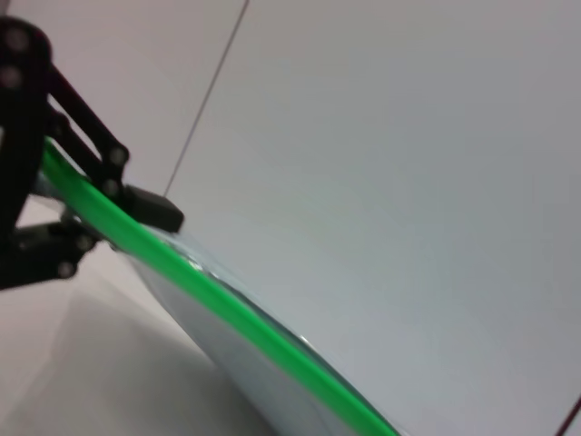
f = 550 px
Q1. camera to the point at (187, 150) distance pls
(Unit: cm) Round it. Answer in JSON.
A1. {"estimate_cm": 58}

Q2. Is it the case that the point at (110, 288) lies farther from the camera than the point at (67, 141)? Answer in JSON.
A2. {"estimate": true}

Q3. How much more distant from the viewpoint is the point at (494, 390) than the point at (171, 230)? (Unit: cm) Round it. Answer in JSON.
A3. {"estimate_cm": 17}

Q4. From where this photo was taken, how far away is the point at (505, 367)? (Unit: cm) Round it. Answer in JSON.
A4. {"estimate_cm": 39}

